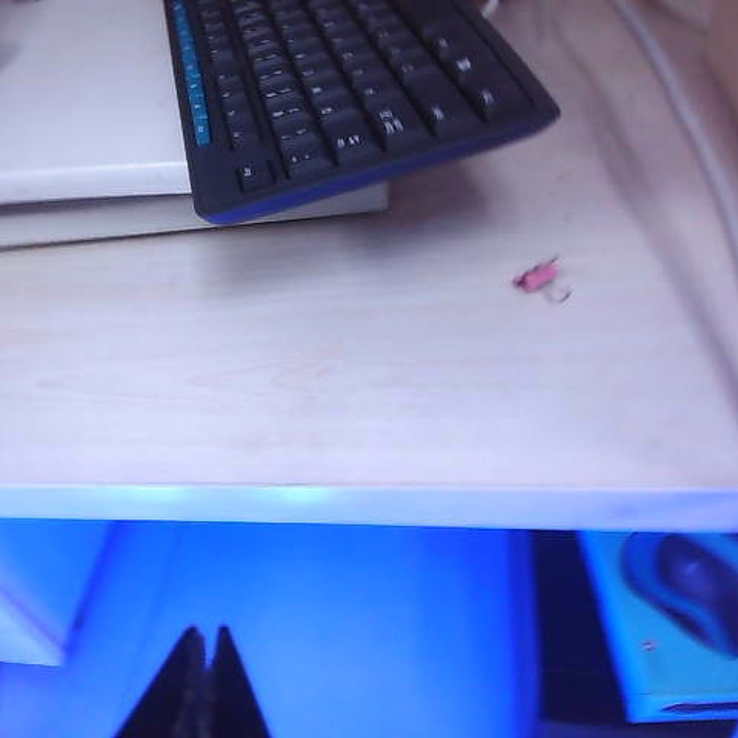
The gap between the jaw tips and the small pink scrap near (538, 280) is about 25.1 cm.
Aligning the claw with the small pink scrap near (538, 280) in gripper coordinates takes 11.7 cm to the right and 4.5 cm down.
